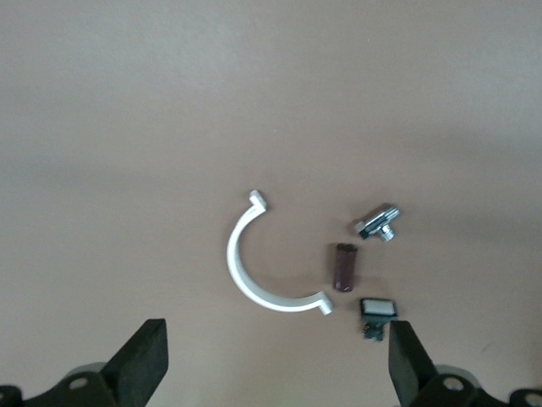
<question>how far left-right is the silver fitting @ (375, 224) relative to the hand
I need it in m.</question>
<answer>0.105 m to the right</answer>
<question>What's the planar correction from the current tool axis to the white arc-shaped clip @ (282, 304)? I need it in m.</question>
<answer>0.017 m to the left, 0.119 m down</answer>
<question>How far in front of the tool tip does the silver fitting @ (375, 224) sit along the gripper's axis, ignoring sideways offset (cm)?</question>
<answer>33.0 cm</answer>
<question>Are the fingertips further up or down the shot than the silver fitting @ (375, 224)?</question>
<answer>down</answer>
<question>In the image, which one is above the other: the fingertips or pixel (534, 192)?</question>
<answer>pixel (534, 192)</answer>
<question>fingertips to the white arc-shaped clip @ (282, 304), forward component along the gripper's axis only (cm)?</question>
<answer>36.2 cm</answer>
